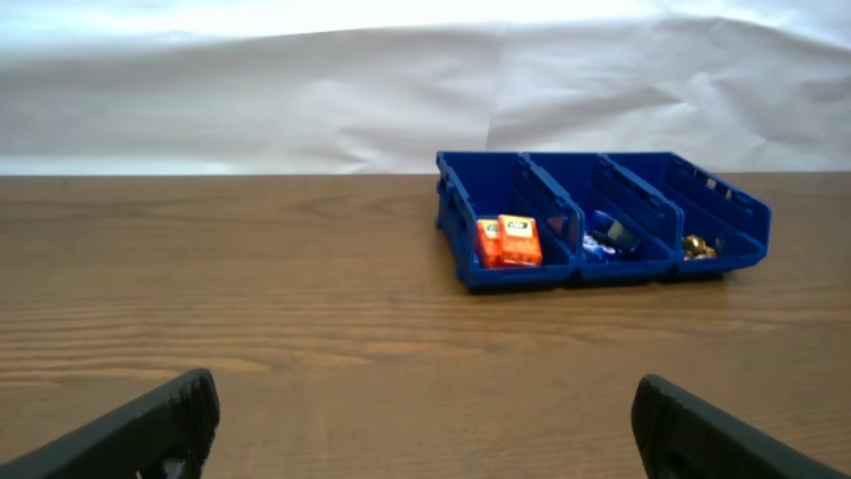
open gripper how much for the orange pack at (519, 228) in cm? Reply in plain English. About 3.5 centimeters.
